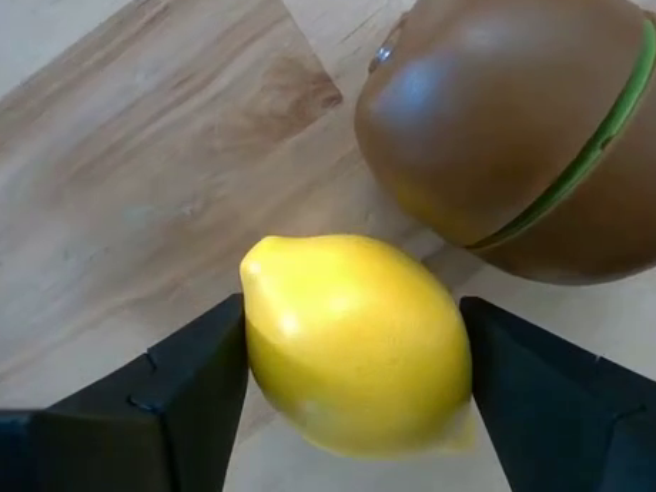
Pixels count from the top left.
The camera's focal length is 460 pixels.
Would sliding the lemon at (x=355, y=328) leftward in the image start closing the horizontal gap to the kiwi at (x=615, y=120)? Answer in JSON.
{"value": "no"}
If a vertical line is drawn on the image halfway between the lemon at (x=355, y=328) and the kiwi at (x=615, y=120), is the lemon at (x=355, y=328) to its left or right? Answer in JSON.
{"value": "left"}
